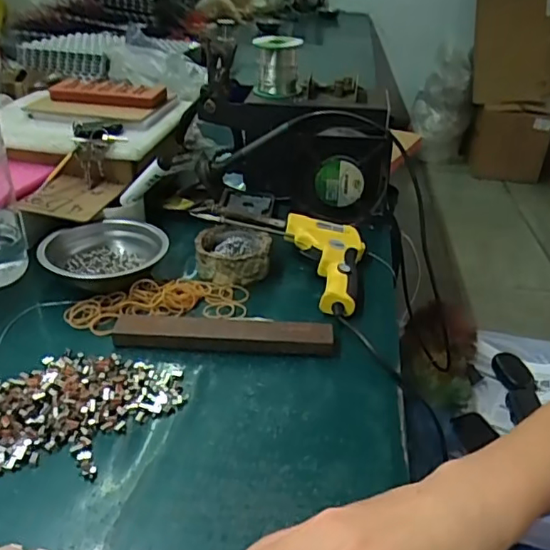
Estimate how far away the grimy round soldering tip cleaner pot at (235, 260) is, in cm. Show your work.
Edge pixels: (195, 255), (269, 255)
True size ≈ 8.2 cm
Apparent size = 269 − 195 = 74 px
Focal length ≈ 550 px
Depth = focal length × true size / apparent size = 550 × 8.2 / 74 = 60.9 cm
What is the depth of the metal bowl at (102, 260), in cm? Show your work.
Edge pixels: (41, 266), (169, 239)
True size ≈ 13.8 cm
Apparent size = √((169 − 41)² + (266 − 239)²) = 131 px
Depth = focal length × true size / apparent size = 550 × 13.8 / 131 = 57.9 cm
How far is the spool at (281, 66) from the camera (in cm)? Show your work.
Edge pixels: (278, 35), (278, 98)
True size ≈ 8.4 cm
Apparent size = 98 − 35 = 63 px
Depth = focal length × true size / apparent size = 550 × 8.4 / 63 = 73.3 cm
